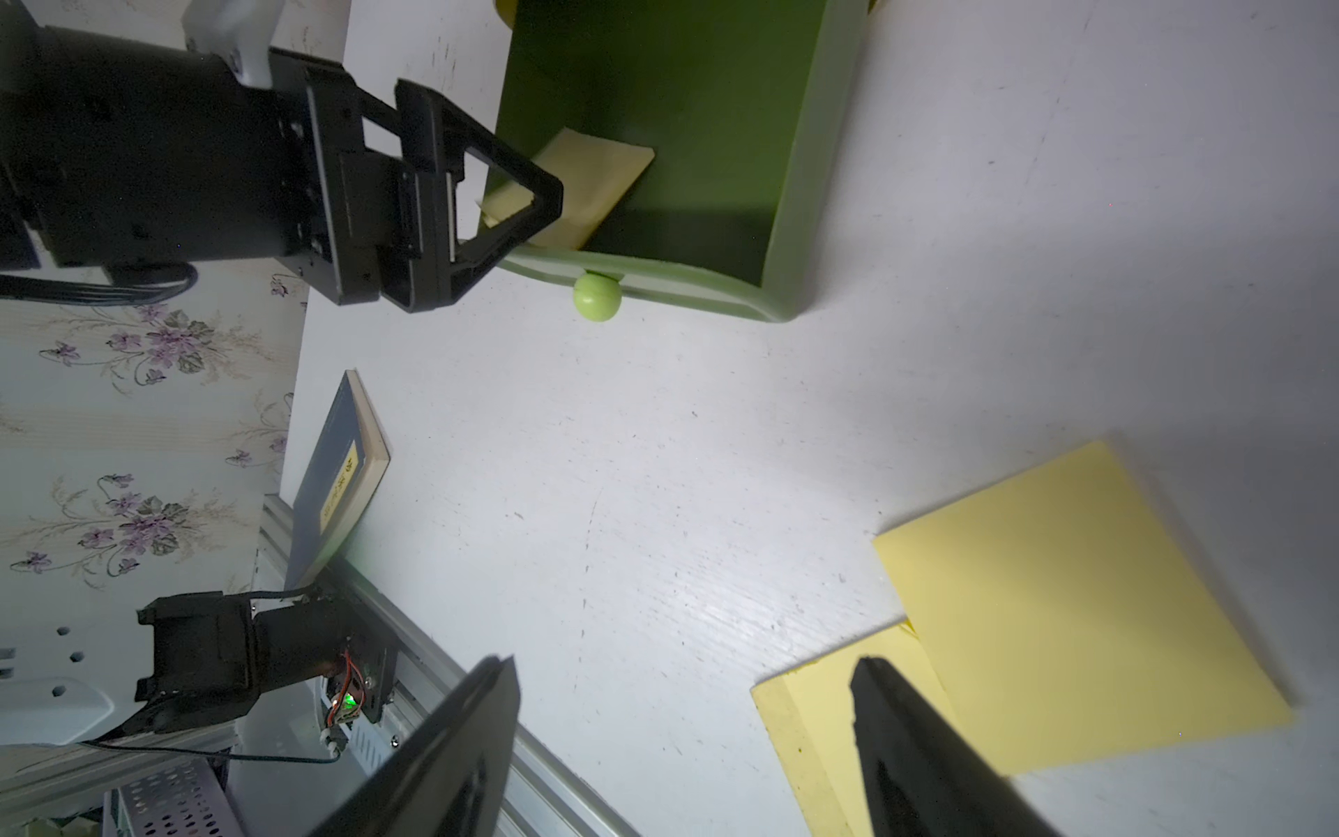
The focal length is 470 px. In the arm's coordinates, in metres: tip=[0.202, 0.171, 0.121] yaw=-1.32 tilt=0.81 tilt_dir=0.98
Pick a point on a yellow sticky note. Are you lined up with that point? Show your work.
Yellow sticky note: pixel (1090, 658)
Where the gripper would land, going straight down: (843, 578)
Offset right in the image ≈ 0.074 m
Offset up in the image ≈ -0.012 m
Image right, in the arm's axes = (cos(yaw), sin(yaw)) = (cos(-1.32), sin(-1.32)) = (0.248, -0.969)
Image up, in the arm's axes = (-sin(yaw), cos(yaw)) = (0.969, 0.248)
Move = offset right × image right + offset up × image up = 0.074 × (0.248, -0.969) + (-0.012) × (0.969, 0.248) = (0.007, -0.075) m
New position = tip + move = (0.202, 0.171) + (0.007, -0.075) = (0.209, 0.096) m
Distance to move = √(0.007² + (-0.075)²) = 0.075 m
Lined up (within 0.02 m)? 0.075 ≥ 0.02, so no
